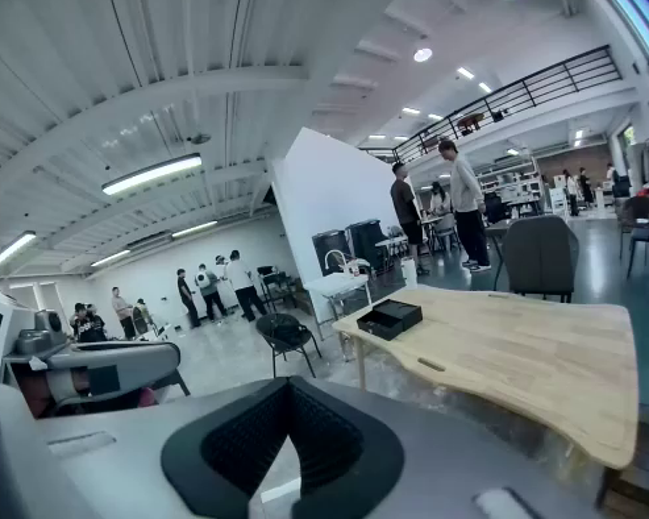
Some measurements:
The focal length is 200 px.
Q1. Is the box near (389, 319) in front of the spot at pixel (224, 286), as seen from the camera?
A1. yes

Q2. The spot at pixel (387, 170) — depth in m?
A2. about 5.04 meters

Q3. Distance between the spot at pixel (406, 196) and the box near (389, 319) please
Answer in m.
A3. about 2.56 meters

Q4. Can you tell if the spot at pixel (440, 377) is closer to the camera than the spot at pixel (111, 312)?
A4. yes

